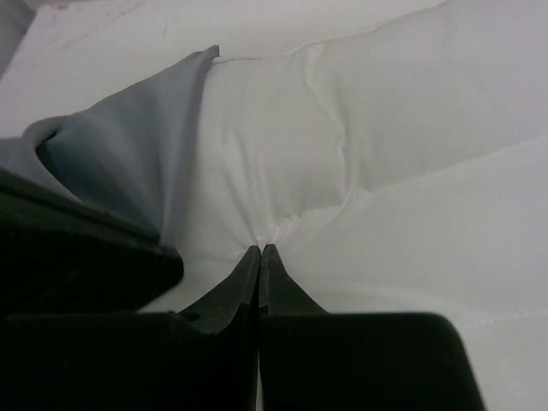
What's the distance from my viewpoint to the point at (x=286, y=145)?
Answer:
around 0.262 metres
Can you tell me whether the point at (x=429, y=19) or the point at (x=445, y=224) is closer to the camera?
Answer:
the point at (x=445, y=224)
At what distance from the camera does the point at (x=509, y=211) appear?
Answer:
around 0.216 metres
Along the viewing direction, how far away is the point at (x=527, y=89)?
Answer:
around 0.244 metres
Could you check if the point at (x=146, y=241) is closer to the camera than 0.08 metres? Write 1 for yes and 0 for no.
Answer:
0
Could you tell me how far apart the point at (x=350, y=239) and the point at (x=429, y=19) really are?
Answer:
around 0.214 metres
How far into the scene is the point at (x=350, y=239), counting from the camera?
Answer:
around 0.234 metres
